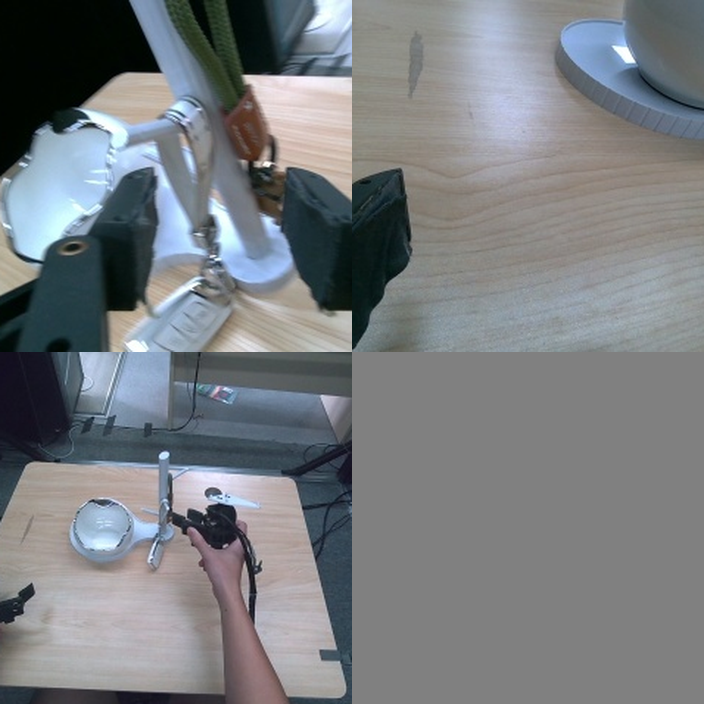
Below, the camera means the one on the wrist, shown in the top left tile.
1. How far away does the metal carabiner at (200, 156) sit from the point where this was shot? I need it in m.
0.141
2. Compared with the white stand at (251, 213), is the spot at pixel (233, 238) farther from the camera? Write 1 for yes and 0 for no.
1
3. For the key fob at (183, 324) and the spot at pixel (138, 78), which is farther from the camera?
spot at pixel (138, 78)
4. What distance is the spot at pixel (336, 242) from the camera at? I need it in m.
0.067
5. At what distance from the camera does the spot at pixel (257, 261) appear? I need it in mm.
218
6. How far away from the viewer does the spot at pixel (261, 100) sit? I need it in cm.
36.7
